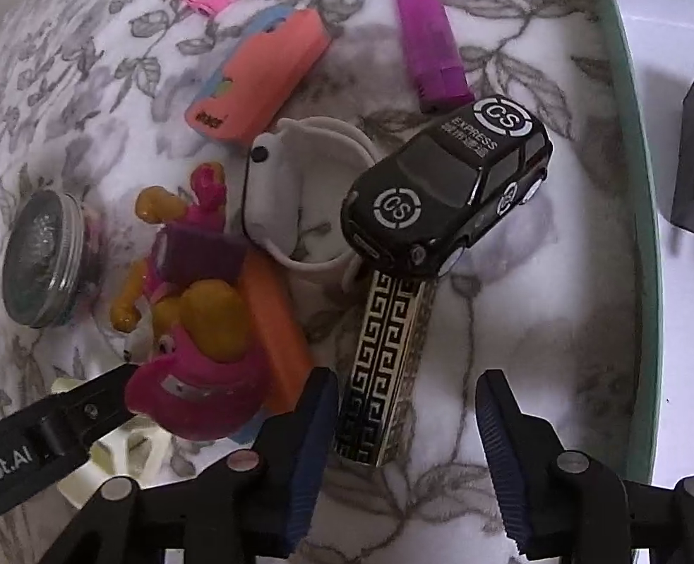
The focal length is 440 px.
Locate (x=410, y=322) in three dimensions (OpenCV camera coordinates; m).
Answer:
(0.017, 0.011, 0.115)

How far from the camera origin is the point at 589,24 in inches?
5.40

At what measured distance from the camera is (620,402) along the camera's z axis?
0.111 metres

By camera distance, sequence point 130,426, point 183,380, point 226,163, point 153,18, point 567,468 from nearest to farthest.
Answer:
point 567,468 < point 183,380 < point 130,426 < point 226,163 < point 153,18

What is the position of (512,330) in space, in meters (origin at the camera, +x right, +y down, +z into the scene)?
(0.051, 0.015, 0.127)

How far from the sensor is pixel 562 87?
137 millimetres

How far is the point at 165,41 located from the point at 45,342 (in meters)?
0.193

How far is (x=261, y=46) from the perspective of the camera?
16.5cm

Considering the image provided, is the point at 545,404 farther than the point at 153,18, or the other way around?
the point at 153,18

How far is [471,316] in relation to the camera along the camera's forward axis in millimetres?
133

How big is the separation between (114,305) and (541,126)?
5.84 inches

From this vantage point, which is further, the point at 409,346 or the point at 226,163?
the point at 226,163

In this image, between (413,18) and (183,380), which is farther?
(413,18)

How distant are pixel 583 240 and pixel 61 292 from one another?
0.703 ft

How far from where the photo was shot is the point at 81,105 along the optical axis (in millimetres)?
246

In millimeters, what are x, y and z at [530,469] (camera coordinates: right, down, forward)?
(33, 35, 70)

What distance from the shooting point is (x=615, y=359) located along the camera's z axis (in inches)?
4.49

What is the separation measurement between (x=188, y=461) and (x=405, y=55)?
0.188m

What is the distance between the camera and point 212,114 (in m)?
0.164

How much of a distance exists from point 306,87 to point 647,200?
142 mm

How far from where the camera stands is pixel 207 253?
0.117 meters

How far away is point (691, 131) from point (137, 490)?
0.572 ft

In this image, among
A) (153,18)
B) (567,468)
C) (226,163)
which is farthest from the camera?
(153,18)
